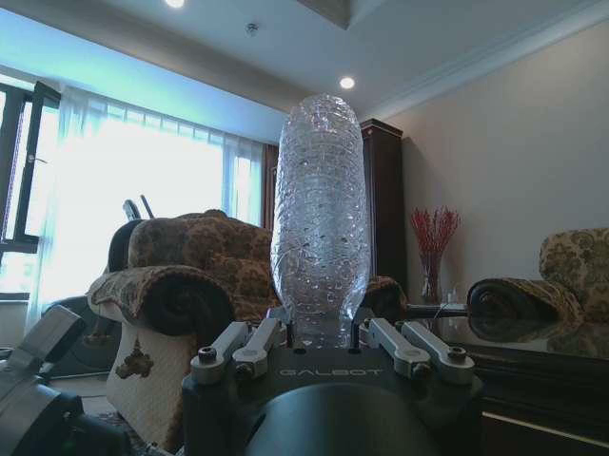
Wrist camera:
depth of the spot at pixel <18, 184> ... 301 cm
depth of the spot at pixel <420, 245> ... 296 cm
depth of the spot at pixel <488, 103> ... 286 cm
depth of the spot at pixel <371, 34> ... 282 cm
depth of the spot at pixel <143, 47> ... 283 cm
depth of the spot at pixel <215, 313> ... 121 cm
distance between the spot at pixel <143, 47> and the spot at pixel <215, 313> ... 250 cm
